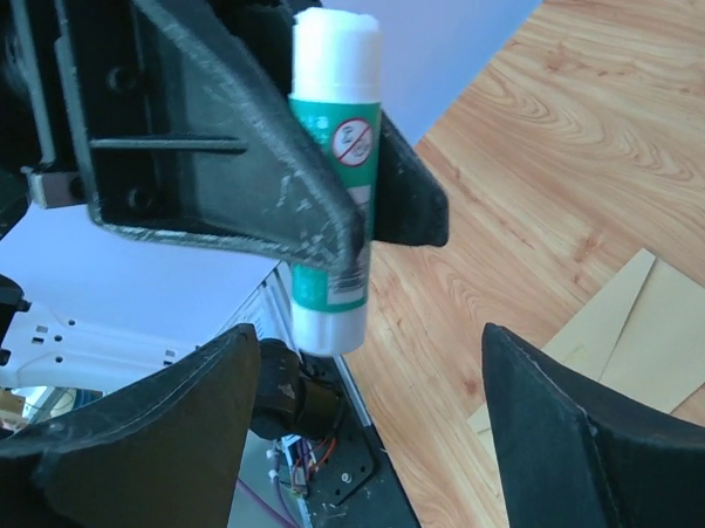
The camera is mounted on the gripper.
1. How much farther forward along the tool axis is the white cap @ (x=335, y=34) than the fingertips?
1.4 centimetres
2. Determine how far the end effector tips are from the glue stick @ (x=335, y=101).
7.2 centimetres
